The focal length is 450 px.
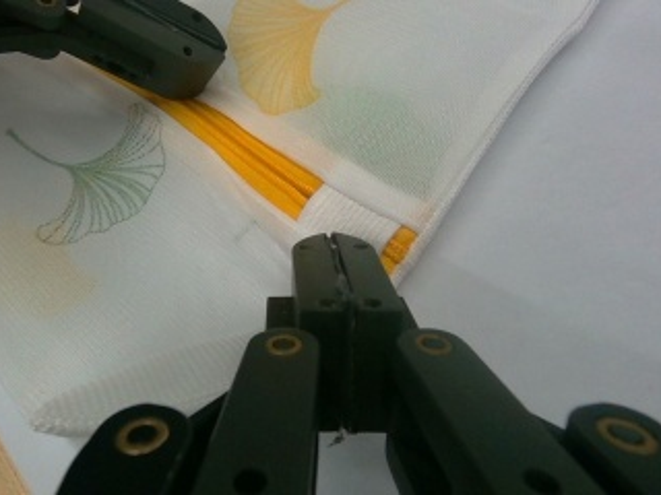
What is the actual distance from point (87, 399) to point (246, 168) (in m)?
0.073

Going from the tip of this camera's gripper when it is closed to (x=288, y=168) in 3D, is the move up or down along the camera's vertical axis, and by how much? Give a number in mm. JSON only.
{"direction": "up", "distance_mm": 29}

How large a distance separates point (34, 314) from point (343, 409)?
0.362ft

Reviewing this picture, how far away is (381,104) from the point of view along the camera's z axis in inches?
4.98

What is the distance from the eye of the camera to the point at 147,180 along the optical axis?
0.137 m

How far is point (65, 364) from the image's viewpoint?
0.122 meters

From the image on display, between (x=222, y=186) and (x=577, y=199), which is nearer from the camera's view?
(x=577, y=199)

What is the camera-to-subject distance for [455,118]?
120 mm

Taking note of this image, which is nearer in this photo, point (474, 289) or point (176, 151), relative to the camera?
point (474, 289)

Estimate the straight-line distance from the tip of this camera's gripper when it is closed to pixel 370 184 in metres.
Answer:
0.025

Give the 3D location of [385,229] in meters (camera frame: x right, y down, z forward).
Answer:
(0.013, -0.004, 0.109)

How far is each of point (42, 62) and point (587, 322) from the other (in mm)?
207

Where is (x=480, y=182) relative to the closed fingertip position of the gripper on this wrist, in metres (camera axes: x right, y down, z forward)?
(0.037, -0.022, 0.001)

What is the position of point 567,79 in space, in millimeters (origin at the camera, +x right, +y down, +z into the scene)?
(59, -43, 118)

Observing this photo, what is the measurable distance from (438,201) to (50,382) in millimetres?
113

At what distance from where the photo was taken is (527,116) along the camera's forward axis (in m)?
0.117

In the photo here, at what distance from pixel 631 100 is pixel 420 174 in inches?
2.05

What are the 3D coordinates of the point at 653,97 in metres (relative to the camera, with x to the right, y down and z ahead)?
(0.076, -0.035, 0.112)

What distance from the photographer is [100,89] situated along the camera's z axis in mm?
156

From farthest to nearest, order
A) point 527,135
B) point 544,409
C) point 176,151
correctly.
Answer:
point 176,151 → point 527,135 → point 544,409

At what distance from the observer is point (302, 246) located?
92 mm

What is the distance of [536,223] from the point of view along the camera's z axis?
0.354ft

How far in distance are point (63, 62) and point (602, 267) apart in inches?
7.59

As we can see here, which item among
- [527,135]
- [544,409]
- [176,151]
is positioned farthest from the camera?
[176,151]

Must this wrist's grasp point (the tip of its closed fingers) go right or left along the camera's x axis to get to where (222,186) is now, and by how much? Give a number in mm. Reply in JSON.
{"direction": "left", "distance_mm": 31}

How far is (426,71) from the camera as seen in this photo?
0.417ft
